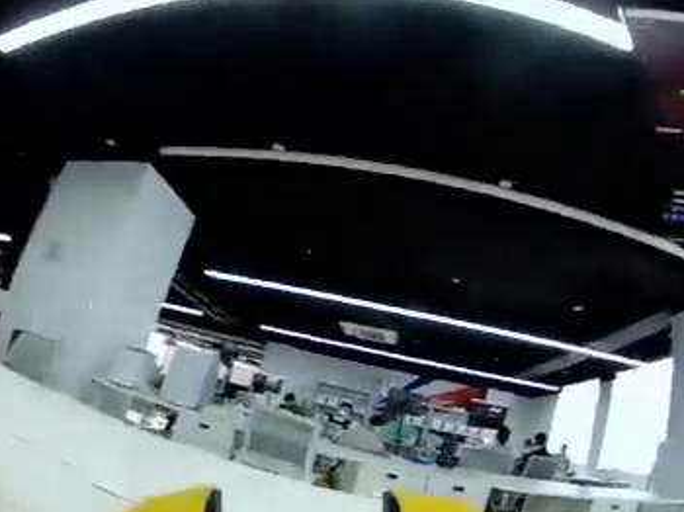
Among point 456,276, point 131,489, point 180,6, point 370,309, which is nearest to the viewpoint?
point 131,489

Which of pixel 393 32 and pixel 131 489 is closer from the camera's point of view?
pixel 131 489

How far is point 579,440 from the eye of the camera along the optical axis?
451.0 cm

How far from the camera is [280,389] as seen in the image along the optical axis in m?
4.612

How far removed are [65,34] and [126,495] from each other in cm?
299.1

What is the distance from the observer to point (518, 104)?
2.157 metres

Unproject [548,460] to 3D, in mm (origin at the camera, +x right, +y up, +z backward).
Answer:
(2461, -2239, -3909)

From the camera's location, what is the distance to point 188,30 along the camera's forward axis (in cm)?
210.0

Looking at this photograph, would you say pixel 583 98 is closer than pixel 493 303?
Yes

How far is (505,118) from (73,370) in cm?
346.5

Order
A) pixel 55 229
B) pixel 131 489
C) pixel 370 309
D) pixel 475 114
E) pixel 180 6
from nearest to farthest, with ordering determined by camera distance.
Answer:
pixel 131 489, pixel 180 6, pixel 475 114, pixel 55 229, pixel 370 309

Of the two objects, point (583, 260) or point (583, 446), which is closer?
point (583, 260)

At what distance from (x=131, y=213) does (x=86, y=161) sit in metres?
0.989

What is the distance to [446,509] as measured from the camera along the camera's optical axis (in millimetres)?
87

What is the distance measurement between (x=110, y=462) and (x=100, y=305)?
2.736 meters

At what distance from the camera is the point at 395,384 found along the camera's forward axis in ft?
16.239

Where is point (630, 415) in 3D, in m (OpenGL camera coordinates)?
(3.771, -1.837, -4.038)

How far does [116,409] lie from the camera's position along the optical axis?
105.37 inches

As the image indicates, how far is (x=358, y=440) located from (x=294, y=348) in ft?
7.413

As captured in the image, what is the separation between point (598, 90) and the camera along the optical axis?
1855mm

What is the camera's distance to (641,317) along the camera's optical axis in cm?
375.5

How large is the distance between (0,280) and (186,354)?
7.693 ft

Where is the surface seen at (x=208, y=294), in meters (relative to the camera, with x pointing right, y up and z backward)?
(-1.672, -0.457, -4.958)
